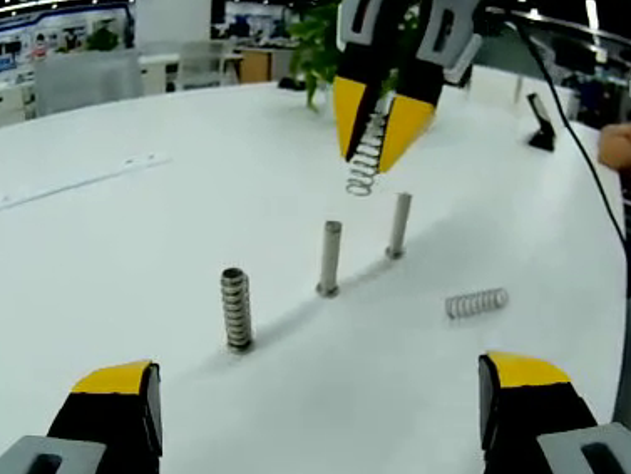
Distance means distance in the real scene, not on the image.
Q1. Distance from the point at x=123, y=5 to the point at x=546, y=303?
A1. My estimate is 6.904 metres.

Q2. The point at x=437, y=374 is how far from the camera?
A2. Depth: 0.203 metres.

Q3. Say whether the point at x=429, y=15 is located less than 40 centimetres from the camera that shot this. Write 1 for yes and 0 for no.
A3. 1

